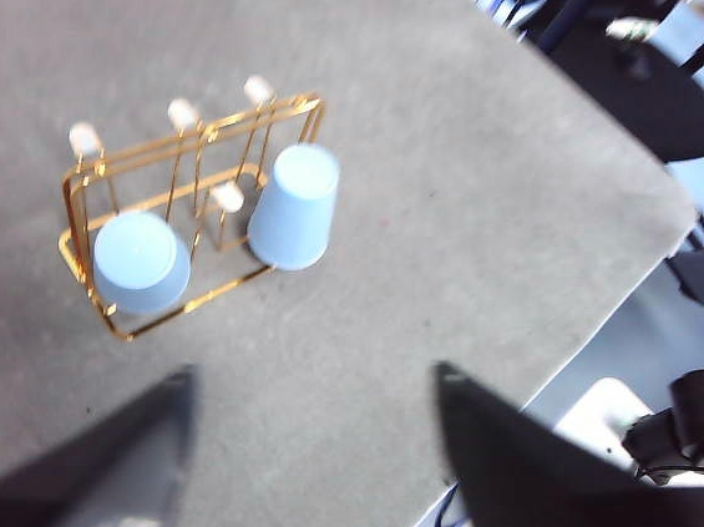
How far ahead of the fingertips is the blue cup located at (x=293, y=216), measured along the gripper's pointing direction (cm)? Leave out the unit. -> 36.4
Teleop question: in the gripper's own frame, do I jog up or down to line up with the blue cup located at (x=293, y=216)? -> down
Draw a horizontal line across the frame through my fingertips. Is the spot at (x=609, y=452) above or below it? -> below
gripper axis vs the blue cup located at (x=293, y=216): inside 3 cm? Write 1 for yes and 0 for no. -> 0
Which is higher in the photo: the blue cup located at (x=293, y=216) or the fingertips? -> the blue cup located at (x=293, y=216)
